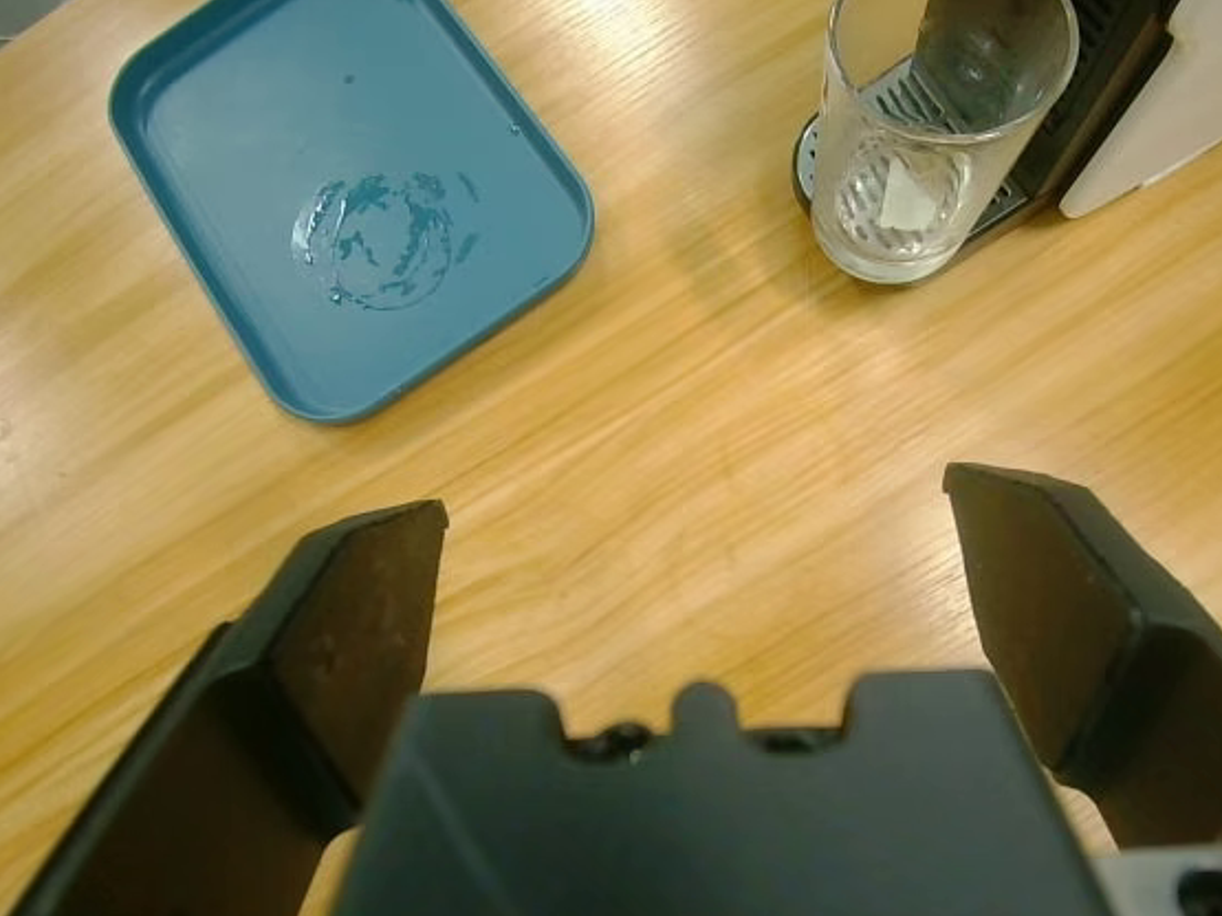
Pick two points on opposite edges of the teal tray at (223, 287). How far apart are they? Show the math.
True size ≈ 17.1 cm
Edge pixels: (194, 270), (497, 69)
Size in pixels = √((497 − 194)² + (270 − 69)²) = 364 px
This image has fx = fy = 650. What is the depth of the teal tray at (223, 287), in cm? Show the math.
Distance = focal length × true size / size in pixels = 650 × 17.1 / 364 = 30.5 cm
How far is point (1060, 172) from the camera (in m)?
0.26
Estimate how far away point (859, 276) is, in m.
0.28
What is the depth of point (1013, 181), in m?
0.27
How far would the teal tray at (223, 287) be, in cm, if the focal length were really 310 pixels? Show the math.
Distance = focal length × true size / size in pixels = 310 × 17.1 / 364 = 14.6 cm
